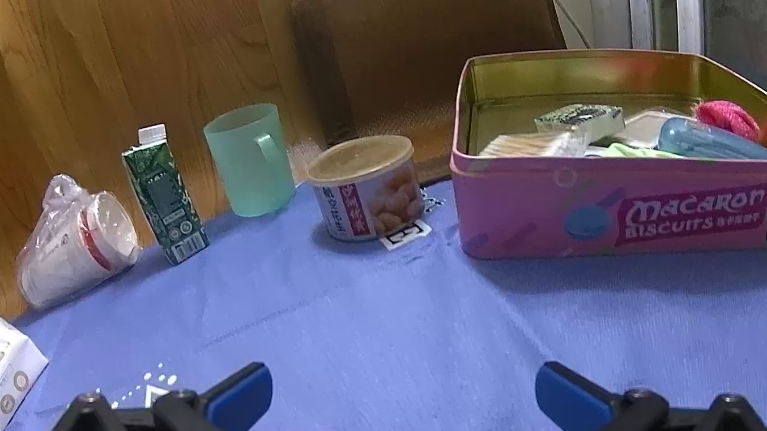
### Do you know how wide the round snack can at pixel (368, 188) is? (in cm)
7.6 centimeters

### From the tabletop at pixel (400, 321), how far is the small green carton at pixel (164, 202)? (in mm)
260 millimeters

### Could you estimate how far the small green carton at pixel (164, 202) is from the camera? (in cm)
33.9 centimeters

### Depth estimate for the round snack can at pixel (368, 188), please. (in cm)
29.0 centimeters

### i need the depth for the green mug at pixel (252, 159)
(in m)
0.366 meters

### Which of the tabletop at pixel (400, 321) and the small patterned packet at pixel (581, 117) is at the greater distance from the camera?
the small patterned packet

